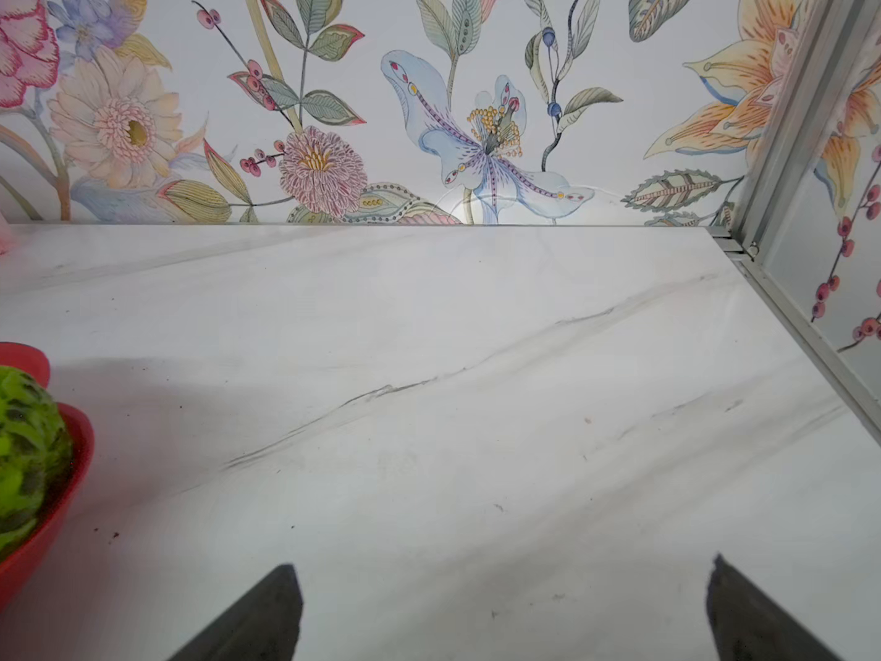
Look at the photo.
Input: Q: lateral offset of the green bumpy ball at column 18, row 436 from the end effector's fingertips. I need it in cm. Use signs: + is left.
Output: 15.3
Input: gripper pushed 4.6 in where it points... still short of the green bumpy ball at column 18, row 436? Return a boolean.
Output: False
